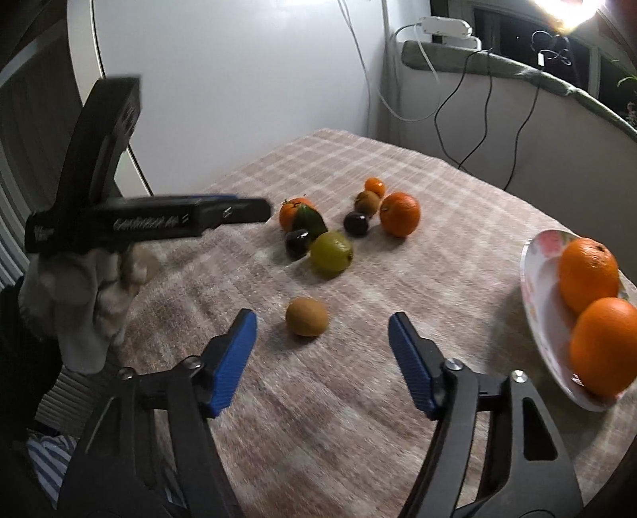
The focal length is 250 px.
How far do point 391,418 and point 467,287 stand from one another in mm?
119

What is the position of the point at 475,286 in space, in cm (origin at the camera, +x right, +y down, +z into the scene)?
(12.9, 2.9, 17.2)

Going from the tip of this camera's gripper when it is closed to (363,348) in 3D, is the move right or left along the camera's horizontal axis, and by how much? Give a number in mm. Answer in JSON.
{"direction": "right", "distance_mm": 27}

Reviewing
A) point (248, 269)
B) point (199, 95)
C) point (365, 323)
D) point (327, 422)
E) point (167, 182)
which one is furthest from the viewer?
point (167, 182)

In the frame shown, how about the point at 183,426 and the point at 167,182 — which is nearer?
the point at 183,426

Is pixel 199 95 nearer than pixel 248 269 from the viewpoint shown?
No

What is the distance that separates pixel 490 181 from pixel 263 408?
639 millimetres

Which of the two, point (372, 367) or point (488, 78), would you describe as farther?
point (488, 78)

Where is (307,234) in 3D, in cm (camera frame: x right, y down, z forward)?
(-1.1, -1.4, 21.0)

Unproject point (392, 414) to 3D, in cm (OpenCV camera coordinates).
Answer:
(4.3, 9.6, 11.7)

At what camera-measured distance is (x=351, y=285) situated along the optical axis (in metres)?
0.189

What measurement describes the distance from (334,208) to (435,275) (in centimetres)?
12.8

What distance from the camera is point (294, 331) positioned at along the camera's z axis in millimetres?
155

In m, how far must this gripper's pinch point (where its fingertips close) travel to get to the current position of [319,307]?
0.026

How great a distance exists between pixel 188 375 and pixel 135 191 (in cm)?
33.8

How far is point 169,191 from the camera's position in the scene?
1.073 feet

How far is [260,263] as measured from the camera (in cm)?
21.4

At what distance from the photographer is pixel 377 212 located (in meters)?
0.249

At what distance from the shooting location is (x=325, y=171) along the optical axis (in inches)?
12.60

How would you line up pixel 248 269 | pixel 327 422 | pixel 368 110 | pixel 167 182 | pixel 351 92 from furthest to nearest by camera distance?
pixel 368 110 > pixel 351 92 > pixel 167 182 > pixel 248 269 > pixel 327 422

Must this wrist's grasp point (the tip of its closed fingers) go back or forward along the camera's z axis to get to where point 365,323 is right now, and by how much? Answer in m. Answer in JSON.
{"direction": "forward", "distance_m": 0.034}

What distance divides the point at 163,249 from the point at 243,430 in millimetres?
217

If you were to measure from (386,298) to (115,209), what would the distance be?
18.3cm

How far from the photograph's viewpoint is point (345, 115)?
0.506m

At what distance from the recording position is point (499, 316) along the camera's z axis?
0.488ft

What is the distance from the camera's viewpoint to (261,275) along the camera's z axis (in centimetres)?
20.4

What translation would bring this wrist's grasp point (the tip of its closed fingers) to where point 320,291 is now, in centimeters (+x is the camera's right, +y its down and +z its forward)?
(-0.1, -0.6, 5.8)
